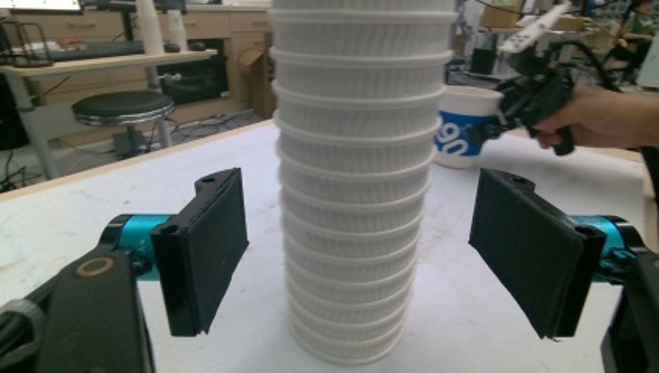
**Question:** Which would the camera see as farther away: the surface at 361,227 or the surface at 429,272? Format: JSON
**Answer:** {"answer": "surface at 429,272"}

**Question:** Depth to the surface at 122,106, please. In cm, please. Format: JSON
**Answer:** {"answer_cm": 114.7}

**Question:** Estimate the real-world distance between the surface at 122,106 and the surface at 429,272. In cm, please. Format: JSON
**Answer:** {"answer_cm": 123.5}

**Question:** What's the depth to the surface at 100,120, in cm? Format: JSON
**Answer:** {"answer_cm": 110.3}

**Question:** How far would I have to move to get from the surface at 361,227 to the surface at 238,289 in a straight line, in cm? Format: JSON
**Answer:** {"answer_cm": 13.4}

